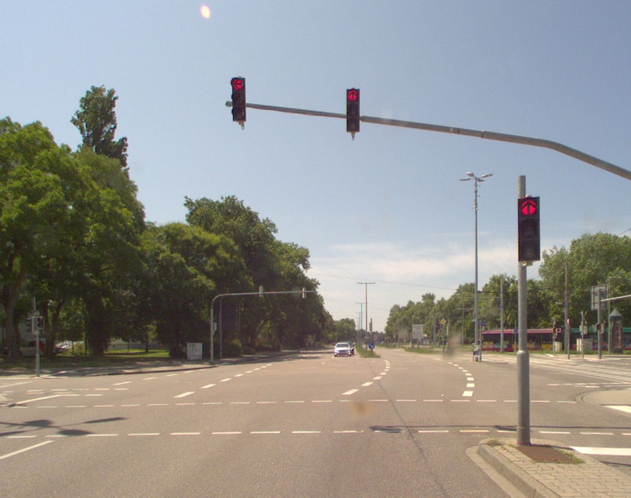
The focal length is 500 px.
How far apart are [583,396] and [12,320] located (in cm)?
3919

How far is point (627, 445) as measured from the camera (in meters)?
6.59

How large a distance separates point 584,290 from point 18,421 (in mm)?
80746

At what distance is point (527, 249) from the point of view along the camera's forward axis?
20.7ft

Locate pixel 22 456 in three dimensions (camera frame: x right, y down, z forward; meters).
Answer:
(-4.04, 2.83, 6.84)

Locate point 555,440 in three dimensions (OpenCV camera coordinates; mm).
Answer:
(3276, 2541, 6261)

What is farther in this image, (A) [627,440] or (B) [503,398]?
(B) [503,398]

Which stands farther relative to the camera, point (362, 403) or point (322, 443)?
point (362, 403)

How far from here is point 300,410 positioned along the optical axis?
1057 cm

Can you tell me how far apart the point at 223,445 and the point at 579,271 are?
267ft

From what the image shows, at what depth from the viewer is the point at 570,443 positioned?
22.2 feet

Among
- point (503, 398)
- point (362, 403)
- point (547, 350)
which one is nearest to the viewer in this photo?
point (362, 403)

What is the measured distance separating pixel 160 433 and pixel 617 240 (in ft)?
270

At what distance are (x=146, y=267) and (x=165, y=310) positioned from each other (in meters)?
4.06

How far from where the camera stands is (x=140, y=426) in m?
9.06

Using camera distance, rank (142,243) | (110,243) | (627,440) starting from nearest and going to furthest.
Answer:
(627,440) → (110,243) → (142,243)

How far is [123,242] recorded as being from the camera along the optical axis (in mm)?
37221

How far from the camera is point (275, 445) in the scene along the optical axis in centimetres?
699

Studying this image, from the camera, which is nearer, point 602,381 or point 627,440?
point 627,440

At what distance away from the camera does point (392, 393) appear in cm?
1352

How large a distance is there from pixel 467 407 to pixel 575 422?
2481 millimetres

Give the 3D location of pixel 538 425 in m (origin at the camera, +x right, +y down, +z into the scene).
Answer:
(4.06, 3.12, 8.41)

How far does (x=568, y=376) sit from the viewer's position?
21545mm
